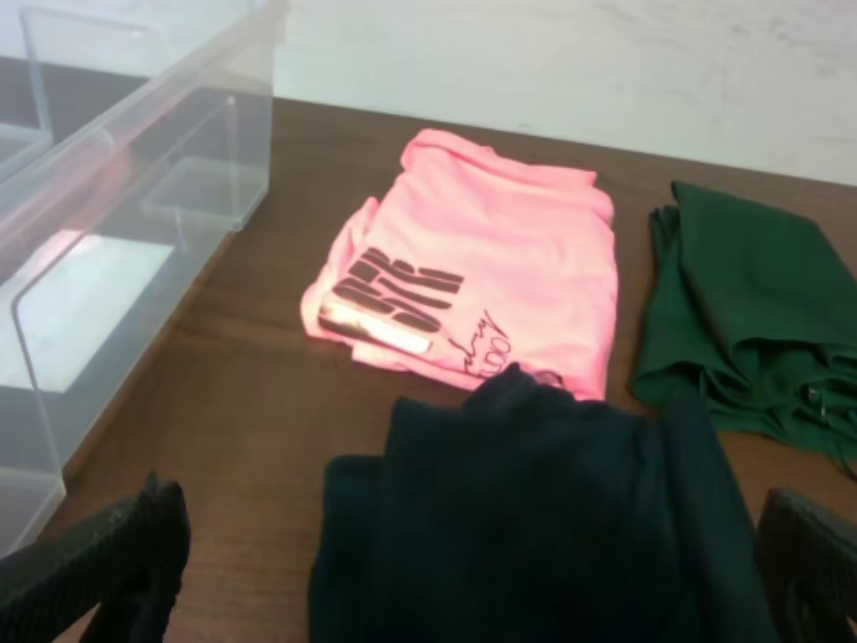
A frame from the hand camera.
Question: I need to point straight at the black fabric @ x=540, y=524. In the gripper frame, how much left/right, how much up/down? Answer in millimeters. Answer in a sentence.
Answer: The sideways and vertical offset from the gripper's axis to the black fabric @ x=540, y=524 is 29 millimeters right and 107 millimeters down.

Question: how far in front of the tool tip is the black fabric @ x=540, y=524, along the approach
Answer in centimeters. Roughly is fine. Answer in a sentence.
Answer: Along the tool axis, the black fabric @ x=540, y=524 sits beyond the tool tip by 11 centimeters.

